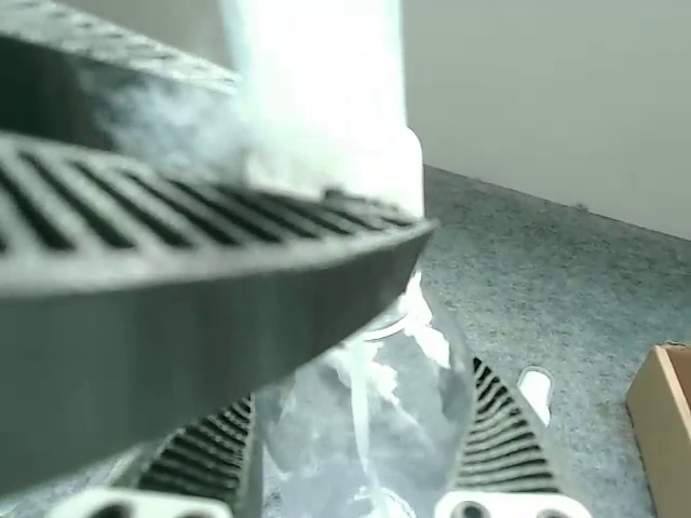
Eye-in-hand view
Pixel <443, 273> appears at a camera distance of 340 mm.
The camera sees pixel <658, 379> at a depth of 229 mm.
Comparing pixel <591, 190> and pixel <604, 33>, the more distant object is pixel <591, 190>.
